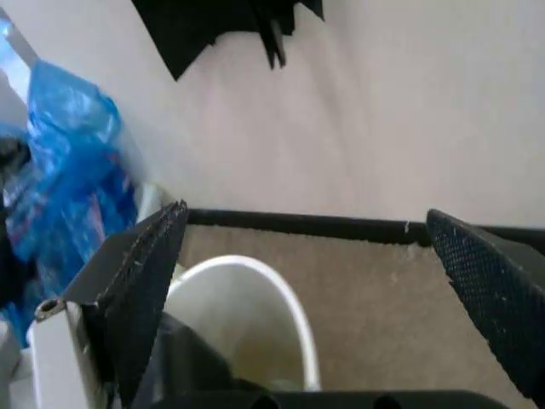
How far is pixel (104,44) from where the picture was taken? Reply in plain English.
In camera coordinates, pixel (104,44) has a depth of 0.553 m.
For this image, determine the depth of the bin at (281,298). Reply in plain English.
Seen from the camera, the bin at (281,298) lies at a depth of 0.336 m.
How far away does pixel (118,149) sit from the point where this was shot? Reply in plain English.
The image puts pixel (118,149) at a depth of 0.749 m.
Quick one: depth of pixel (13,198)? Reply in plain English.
Relative to the camera, pixel (13,198) sits at a depth of 0.593 m.
